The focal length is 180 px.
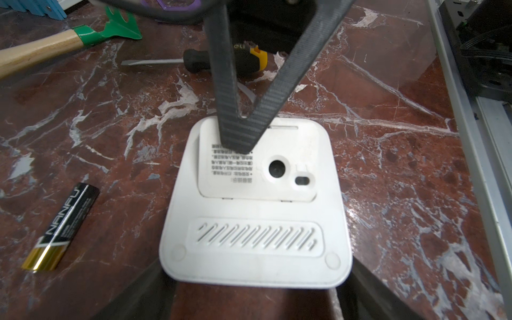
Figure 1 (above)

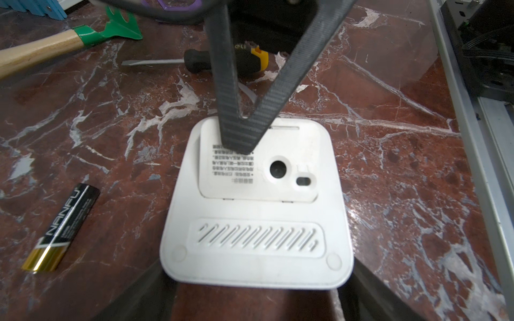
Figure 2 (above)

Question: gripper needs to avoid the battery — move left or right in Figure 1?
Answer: Right

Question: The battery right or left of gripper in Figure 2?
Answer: Left

